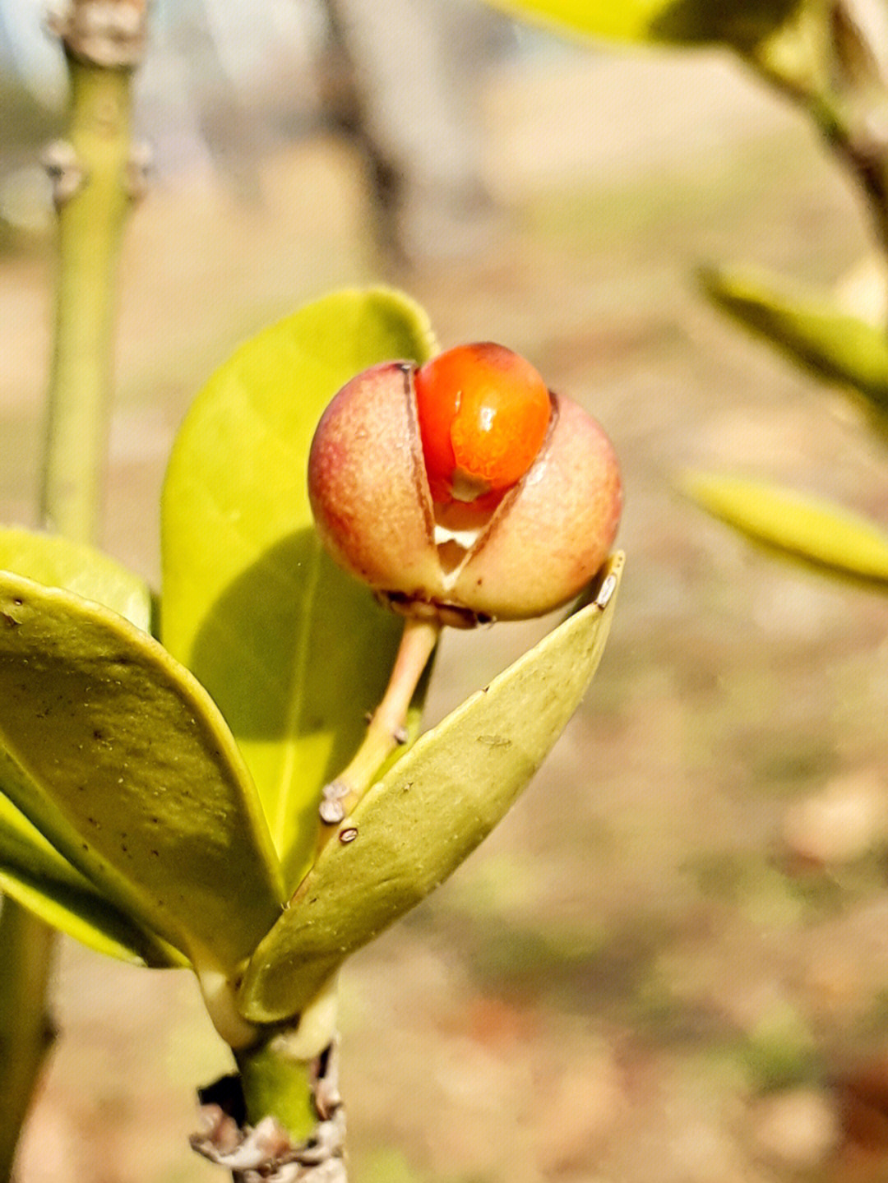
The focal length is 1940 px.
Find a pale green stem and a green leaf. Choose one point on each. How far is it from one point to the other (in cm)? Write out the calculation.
Pale green stem: pixel (88, 301), depth ≈ 7.3 cm
Green leaf: pixel (275, 558), depth ≈ 6.9 cm
Gap in the image plane ≈ 1.2 cm
Depth gap = 7.3 - 6.9 = 0.4 cm
Total distance = sqrt(gap in the image plane^2 + depth gap^2) = sqrt(1.2^2 + 0.4^2) = 1.3 cm
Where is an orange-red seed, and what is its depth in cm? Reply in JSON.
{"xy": [479, 418], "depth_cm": 5.9}
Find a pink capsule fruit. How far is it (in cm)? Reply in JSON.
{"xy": [464, 487], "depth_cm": 6.0}
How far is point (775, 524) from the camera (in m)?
0.090
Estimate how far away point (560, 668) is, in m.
0.057
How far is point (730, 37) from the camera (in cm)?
9.1
